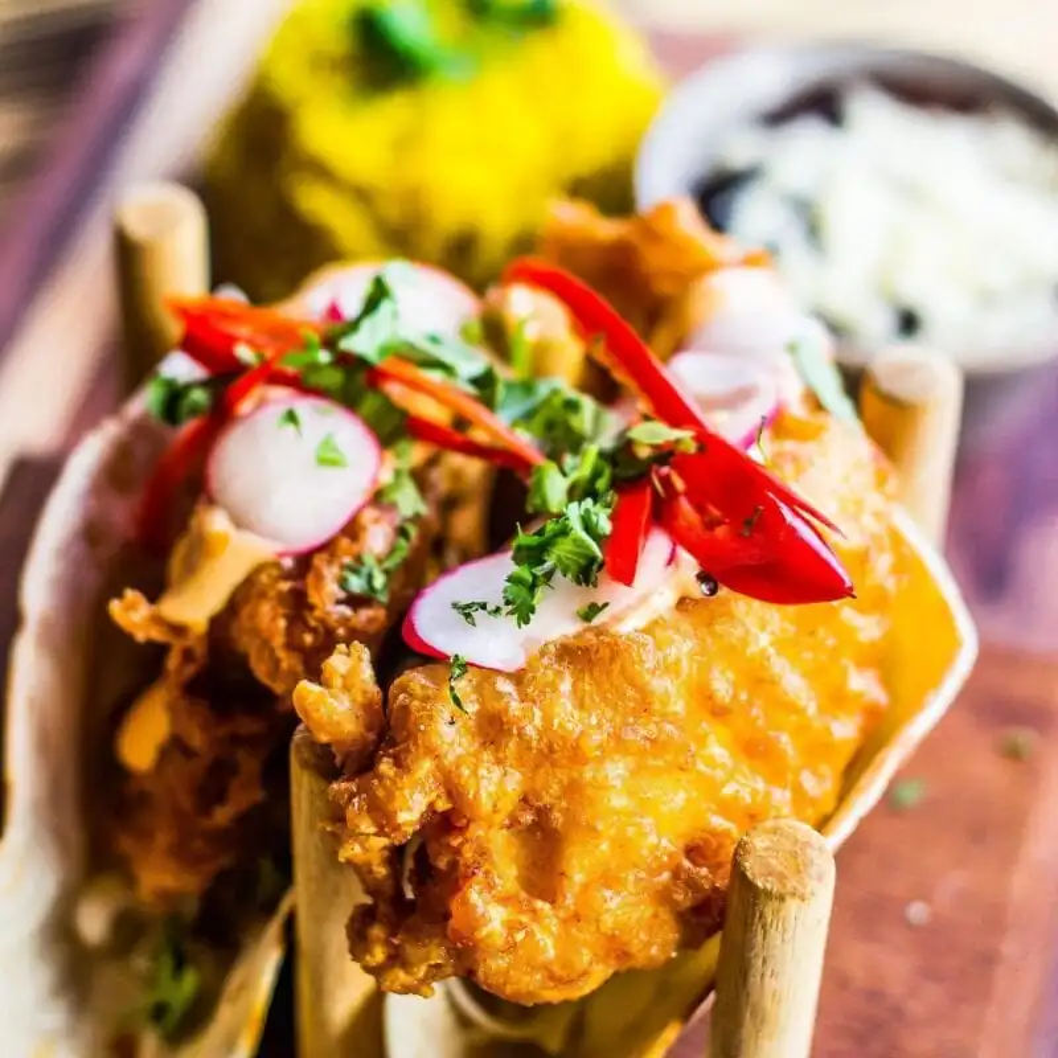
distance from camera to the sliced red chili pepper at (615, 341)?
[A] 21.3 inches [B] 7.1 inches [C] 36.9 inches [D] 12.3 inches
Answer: [D] 12.3 inches
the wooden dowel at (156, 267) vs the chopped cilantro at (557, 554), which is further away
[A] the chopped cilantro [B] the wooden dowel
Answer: [B] the wooden dowel
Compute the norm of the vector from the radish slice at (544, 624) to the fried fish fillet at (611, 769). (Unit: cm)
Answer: 1.8 centimetres.
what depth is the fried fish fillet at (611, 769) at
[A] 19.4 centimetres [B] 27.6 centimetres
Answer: [B] 27.6 centimetres
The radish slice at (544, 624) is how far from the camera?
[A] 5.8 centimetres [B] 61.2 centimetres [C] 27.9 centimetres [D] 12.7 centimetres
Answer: [C] 27.9 centimetres
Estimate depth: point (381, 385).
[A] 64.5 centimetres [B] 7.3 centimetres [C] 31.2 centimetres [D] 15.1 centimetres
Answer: [C] 31.2 centimetres
